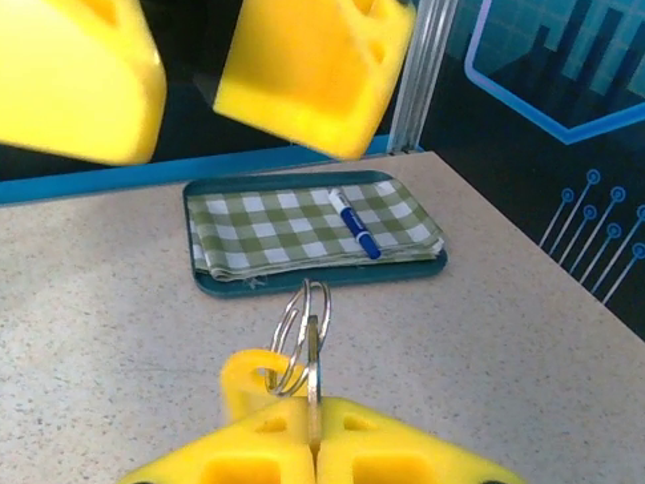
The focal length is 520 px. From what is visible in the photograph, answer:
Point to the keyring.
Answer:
[305, 321]

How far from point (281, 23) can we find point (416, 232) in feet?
1.90

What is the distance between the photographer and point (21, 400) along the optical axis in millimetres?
437

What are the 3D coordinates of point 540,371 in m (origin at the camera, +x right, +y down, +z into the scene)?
(0.224, 0.133, 0.541)

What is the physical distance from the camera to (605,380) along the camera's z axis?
0.54m

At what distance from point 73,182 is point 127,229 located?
5.88 inches

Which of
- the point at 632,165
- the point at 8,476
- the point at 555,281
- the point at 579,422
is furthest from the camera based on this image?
the point at 555,281

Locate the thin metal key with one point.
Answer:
(314,380)

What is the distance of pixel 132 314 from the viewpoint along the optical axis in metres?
0.53

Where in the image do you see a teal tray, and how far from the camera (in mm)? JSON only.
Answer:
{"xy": [420, 265], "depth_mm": 635}

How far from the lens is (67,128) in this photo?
7.1cm

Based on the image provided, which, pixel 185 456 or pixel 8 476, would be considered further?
pixel 8 476

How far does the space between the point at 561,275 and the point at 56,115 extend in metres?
0.69

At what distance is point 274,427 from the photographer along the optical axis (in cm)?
8.2

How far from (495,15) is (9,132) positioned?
76.0cm

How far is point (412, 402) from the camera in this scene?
492mm

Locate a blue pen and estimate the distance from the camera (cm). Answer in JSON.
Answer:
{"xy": [354, 224], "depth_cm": 65.8}

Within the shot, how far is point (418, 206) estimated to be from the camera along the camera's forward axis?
708 millimetres

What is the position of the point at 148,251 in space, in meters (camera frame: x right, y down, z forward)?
(-0.203, 0.012, 0.600)

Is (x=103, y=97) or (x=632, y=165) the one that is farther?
(x=632, y=165)

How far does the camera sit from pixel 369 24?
102 mm
